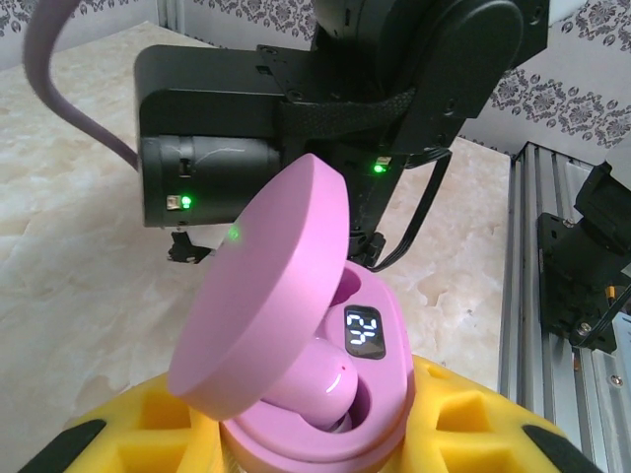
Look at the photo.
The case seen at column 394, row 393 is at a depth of 0.073 m.
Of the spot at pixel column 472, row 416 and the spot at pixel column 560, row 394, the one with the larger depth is the spot at pixel column 560, row 394.
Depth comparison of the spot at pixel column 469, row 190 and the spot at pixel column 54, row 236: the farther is the spot at pixel column 469, row 190.
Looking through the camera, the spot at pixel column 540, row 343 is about 0.374 m away.
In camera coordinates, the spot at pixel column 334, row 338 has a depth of 0.082 m.
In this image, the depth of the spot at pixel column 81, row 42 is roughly 0.630 m.
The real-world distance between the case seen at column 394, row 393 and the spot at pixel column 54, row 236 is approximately 0.381 m.
